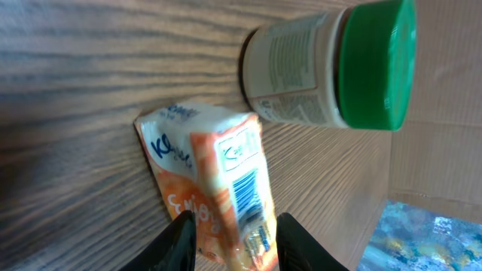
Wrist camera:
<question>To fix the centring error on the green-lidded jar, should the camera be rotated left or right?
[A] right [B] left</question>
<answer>A</answer>
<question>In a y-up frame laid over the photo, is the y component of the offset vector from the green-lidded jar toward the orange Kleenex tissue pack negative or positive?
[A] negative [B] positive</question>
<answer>A</answer>
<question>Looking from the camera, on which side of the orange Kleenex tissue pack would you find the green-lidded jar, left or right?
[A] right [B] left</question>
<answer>A</answer>
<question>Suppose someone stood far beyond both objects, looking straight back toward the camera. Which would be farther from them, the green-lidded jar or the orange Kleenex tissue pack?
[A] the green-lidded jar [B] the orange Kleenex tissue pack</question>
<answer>B</answer>
